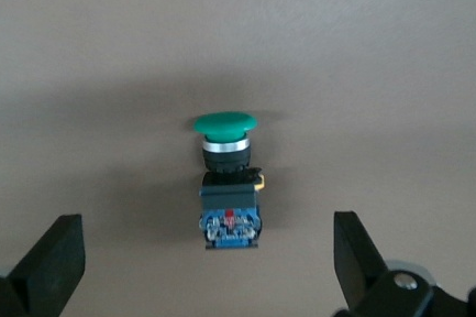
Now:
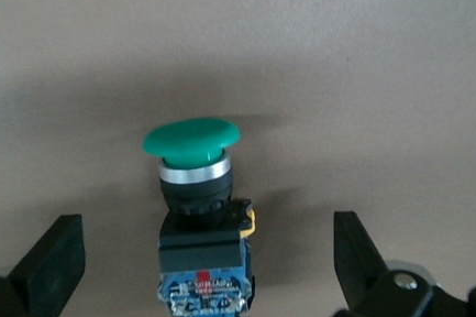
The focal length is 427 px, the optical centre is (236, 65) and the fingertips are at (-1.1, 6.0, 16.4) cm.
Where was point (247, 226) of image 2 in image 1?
[259, 183]
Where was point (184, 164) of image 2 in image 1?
[219, 140]
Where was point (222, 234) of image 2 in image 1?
[243, 187]
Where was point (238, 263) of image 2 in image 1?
[252, 206]
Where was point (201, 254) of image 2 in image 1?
[229, 199]
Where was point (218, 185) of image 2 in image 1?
[241, 155]
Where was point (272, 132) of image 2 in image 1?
[277, 123]
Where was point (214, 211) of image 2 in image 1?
[238, 172]
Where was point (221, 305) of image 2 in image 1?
[240, 233]
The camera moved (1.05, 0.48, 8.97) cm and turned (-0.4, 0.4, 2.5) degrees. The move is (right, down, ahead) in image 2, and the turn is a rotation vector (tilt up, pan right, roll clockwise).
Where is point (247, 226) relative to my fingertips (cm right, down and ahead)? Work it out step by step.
In image 1: (259, 183)
Lens distortion: small
With the camera's turn undone = (259, 183) rotated by (0.4, -0.4, -2.5) degrees = (261, 179)
Parallax in y = 179 − 226 = -47 px
Pixels from centre = 179 − 65 = 114 px
Depth = (focal length × move down − pixels from centre × move ahead) / parallax = (427 × 0.48 − 114 × 8.97) / (-47) = (204.96 − 1022.58) / (-47) = -817.62 / (-47) = 17.4 cm
Right of the camera = (x − centre x) × depth / focal length = (247 − 236) × 17.4 / 427 = 0.4 cm
Down from the camera = (y − centre y) × depth / focal length = (226 − 65) × 17.4 / 427 = 6.6 cm
Offset = (right, down, depth) − fingertips = (0.4, 6.6, 17.4) − (-1.1, 6.0, 16.4) = (1.5, 0.6, 1.0) cm
Between the fingers? maybe
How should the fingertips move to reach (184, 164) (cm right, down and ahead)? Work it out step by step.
In image 1: (219, 140)
Lens distortion: small
With the camera's turn undone = (219, 140) rotated by (0.4, -0.4, -2.5) degrees = (219, 138)
Parallax in x = 219 − 184 = 35 px
Pixels from centre = 219 − 236 = -17 px
Depth = (focal length × move right − pixels from centre × move ahead) / parallax = (427 × 1.05 − (-17) × 8.97) / 35 = (448.35 − (-152.49)) / 35 = 600.84 / 35 = 17.2 cm
Right of the camera = (x − centre x) × depth / focal length = (184 − 236) × 17.2 / 427 = -2.1 cm
Down from the camera = (y − centre y) × depth / focal length = (164 − 65) × 17.2 / 427 = 4.0 cm
Offset = (right, down, depth) − fingertips = (-2.1, 4.0, 17.2) − (-1.1, 6.0, 16.4) = (-1.0, -2.0, 0.8) cm
Between the fingers? no
